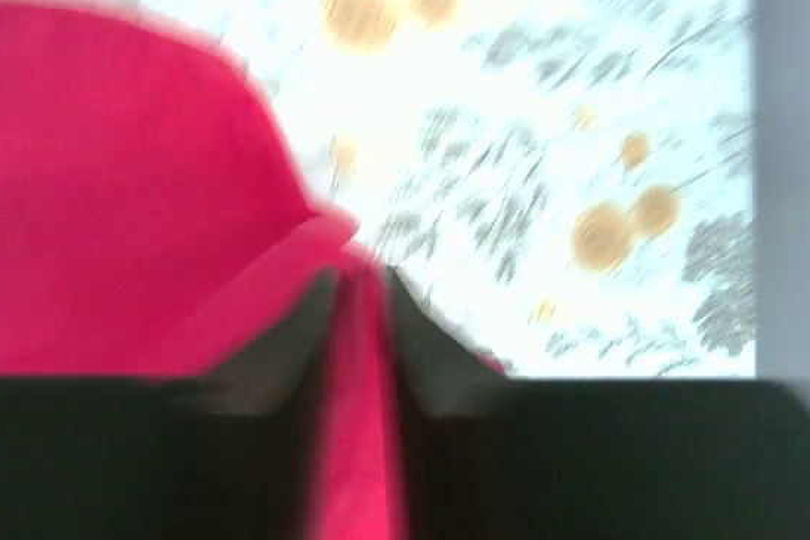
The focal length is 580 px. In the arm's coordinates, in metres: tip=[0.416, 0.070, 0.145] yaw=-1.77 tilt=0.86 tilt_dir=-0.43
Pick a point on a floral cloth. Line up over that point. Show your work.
Floral cloth: pixel (498, 61)
Spot straight below the gripper: (290, 235)
Offset right in the picture ≈ 0.110 m
Offset up in the picture ≈ 0.087 m
Picture right, in the arm's axes = (cos(yaw), sin(yaw)) = (cos(-1.77), sin(-1.77)) = (-0.198, -0.980)
Picture up, in the arm's axes = (-sin(yaw), cos(yaw)) = (0.980, -0.198)
Move = offset right × picture right + offset up × picture up = 0.110 × (-0.198, -0.980) + 0.087 × (0.980, -0.198) = (0.063, -0.125) m
Target = tip + move = (0.416, 0.070) + (0.063, -0.125) = (0.479, -0.055) m
Distance to move = √(0.063² + (-0.125)²) = 0.140 m
Already lined up (within 0.02 m)? 0.140 ≥ 0.02, so no
